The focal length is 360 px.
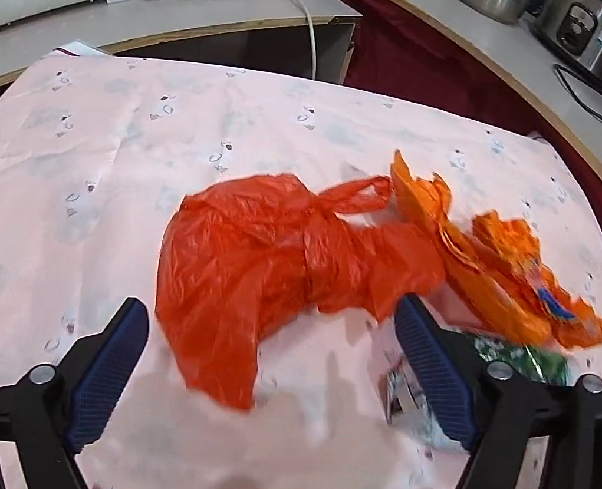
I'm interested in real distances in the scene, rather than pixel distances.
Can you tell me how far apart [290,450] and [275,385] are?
3.7 centimetres

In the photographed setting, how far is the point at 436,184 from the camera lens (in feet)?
0.80

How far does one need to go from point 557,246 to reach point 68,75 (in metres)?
0.52

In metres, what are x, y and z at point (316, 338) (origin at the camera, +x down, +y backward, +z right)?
(0.054, -0.204, 0.009)

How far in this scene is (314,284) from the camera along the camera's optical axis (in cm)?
17.8

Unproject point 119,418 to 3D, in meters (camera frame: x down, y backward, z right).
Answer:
(0.094, -0.156, -0.090)

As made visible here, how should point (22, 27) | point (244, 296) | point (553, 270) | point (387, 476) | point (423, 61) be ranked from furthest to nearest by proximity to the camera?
point (423, 61)
point (22, 27)
point (553, 270)
point (387, 476)
point (244, 296)

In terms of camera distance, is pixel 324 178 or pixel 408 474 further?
pixel 324 178

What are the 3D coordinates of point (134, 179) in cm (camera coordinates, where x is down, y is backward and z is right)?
(-4.5, -23.8, -12.0)

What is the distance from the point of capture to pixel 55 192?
8.61 inches

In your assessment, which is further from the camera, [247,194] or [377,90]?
[377,90]

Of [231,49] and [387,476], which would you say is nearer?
[387,476]

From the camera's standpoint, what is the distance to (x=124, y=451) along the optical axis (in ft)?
0.48

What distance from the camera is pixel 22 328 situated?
16.5 cm

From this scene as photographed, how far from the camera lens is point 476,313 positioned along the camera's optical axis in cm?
19.4

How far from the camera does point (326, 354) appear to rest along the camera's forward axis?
200 mm

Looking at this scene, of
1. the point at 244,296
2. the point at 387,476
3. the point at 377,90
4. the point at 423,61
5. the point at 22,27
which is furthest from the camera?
the point at 377,90

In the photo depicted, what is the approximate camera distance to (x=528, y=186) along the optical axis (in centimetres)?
31.9

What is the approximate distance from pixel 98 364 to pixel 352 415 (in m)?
0.15

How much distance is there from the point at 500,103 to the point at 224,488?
57.2 centimetres

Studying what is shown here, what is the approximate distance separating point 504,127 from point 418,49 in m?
0.22

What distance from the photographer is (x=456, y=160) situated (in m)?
0.31

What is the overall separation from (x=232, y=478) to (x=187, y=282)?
10.4cm
